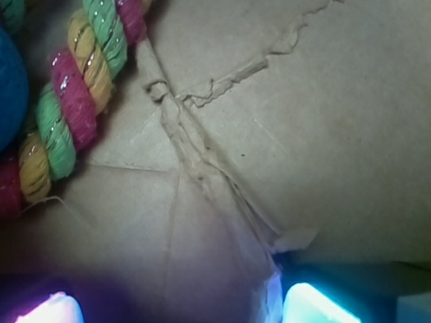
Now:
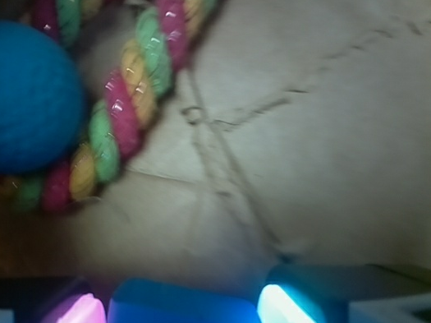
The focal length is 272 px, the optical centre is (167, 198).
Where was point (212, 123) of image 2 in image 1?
[183, 100]
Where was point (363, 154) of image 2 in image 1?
[361, 117]
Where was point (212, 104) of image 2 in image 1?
[180, 79]
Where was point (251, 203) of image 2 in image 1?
[237, 188]
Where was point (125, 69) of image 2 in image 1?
[72, 40]
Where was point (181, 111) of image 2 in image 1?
[144, 88]
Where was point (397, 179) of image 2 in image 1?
[405, 143]
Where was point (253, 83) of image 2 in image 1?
[225, 50]
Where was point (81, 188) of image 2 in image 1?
[35, 188]
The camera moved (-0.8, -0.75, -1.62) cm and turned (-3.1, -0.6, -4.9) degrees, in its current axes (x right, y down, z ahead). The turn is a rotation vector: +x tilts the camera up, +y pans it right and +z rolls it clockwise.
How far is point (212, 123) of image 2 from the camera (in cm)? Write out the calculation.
Same point in image 1: (183, 100)
Lens distortion: small
With the camera's turn undone = (183, 100) rotated by (3.1, 0.6, 4.9) degrees = (195, 85)
Disparity in y = 85 - 123 = -38 px
Pixels from centre = 85 - 198 = -113 px
Depth = (focal length * move down - pixels from centre * move ahead) / disparity = (272 * (-0.75) - (-113) * (-1.62)) / (-38) = (-204 - 183.06) / (-38) = -387.06 / (-38) = 10.2 cm
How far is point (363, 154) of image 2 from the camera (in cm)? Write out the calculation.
Same point in image 1: (361, 117)
Lens distortion: too large to triangulate
Depth by eye: about 9.0 cm
